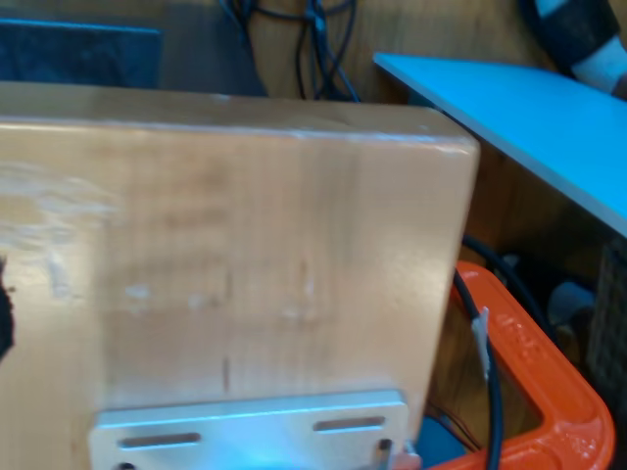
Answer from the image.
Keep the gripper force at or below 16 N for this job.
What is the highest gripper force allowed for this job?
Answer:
16 N
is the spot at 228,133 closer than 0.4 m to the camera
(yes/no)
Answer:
Yes.
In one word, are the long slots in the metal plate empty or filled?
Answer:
Empty
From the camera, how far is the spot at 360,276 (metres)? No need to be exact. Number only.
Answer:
0.23
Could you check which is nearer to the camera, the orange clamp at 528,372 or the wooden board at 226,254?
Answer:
wooden board
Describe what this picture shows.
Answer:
A slightly blurry close view shows a worn wooden block with a slotted metal plate at its lower edge, surrounded by dark cables, a flat blue panel and an orange clamp-like frame.
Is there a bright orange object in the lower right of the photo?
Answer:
Yes, there is a bright orange object in the lower right.
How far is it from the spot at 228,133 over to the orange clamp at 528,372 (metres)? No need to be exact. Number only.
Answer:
0.20
